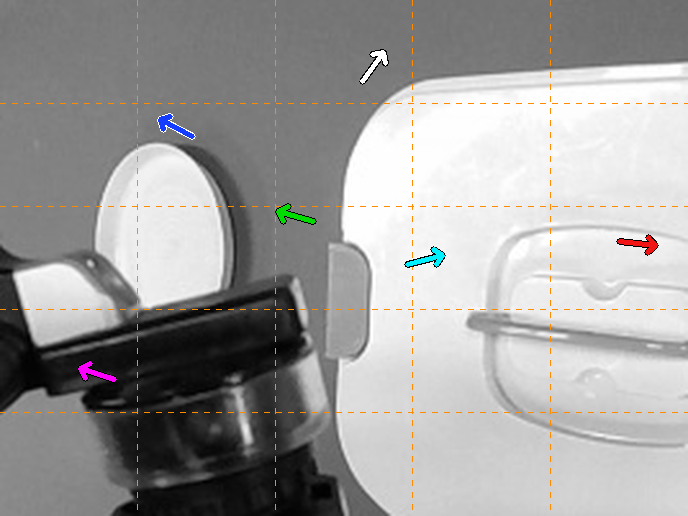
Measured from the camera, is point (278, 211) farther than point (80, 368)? yes
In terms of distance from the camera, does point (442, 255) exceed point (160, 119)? no
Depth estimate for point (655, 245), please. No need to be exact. Somewhere near 0.43 m.
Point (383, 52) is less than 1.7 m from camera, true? yes
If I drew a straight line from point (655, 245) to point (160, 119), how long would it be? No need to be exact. About 0.58 m.
